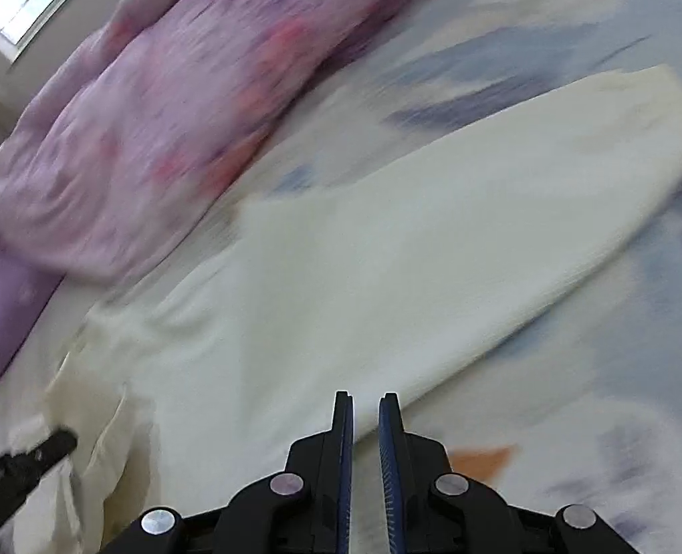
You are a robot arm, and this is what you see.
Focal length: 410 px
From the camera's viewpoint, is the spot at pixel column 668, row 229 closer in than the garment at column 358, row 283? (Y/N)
Y
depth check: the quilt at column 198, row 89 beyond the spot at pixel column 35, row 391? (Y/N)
N
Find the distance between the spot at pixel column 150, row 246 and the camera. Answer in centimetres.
48.3 cm
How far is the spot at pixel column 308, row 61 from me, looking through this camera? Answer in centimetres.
44.8 cm
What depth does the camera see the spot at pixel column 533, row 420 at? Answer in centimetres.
22.1 cm
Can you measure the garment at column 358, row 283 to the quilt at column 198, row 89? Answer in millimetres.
314 mm
